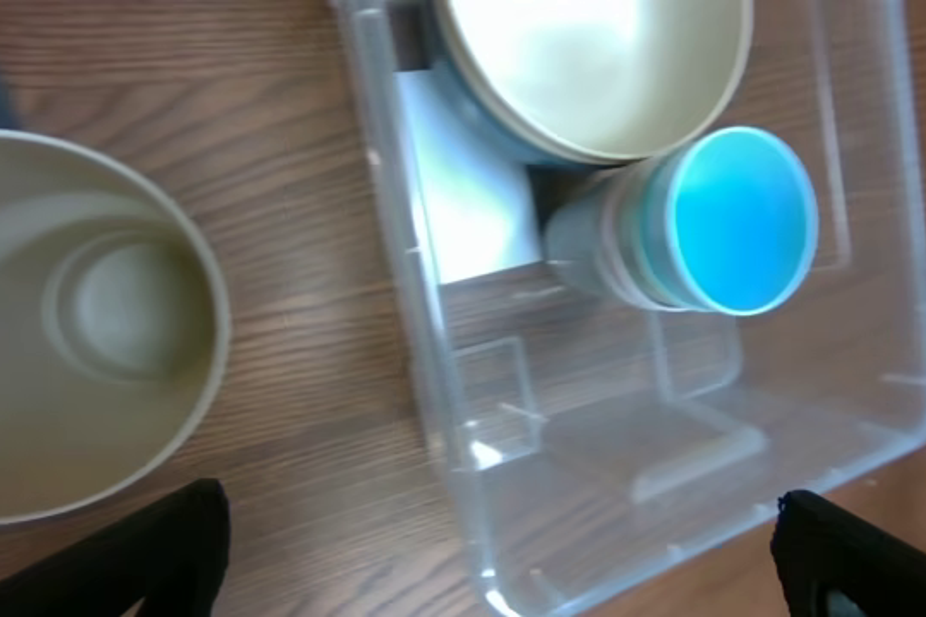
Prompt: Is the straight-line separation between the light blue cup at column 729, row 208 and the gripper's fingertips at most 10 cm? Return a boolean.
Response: False

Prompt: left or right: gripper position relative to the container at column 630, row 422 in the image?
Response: Left.

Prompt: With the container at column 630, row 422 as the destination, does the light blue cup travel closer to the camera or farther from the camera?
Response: Farther.

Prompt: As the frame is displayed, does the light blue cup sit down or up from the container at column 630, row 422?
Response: Up.

